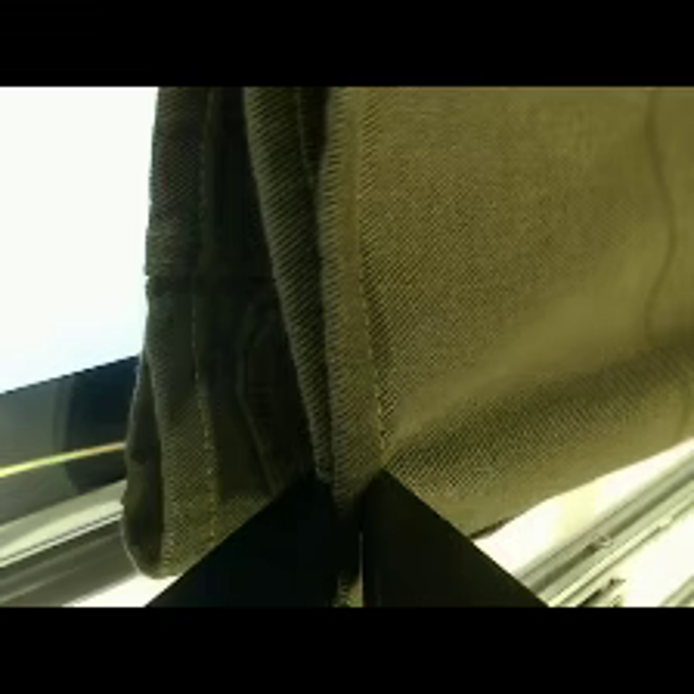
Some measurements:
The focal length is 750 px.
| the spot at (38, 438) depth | 18.3 cm. |
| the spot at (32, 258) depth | 16.7 cm. |
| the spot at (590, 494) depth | 36.7 cm. |
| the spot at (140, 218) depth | 17.9 cm. |
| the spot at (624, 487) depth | 39.0 cm. |
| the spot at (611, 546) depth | 39.9 cm. |
